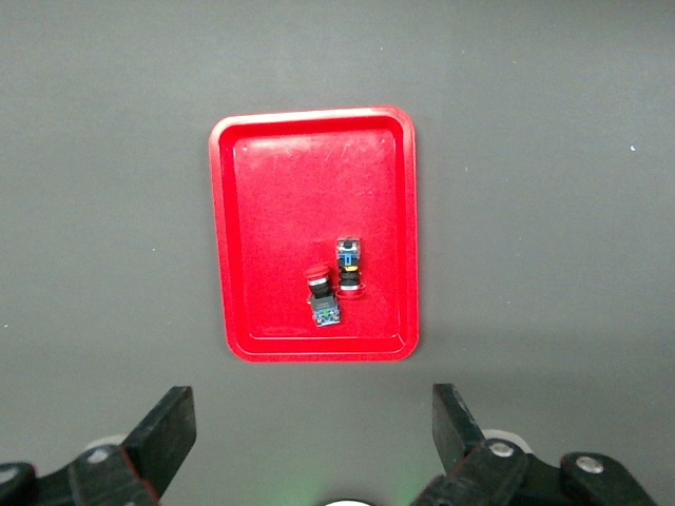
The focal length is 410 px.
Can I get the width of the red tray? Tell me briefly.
The real-world width of the red tray is close to 10.5 inches.
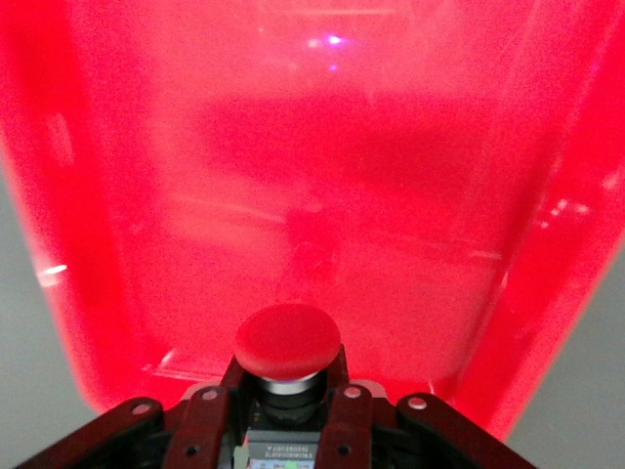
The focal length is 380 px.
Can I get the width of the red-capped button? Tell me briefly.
The real-world width of the red-capped button is close to 1.5 inches.
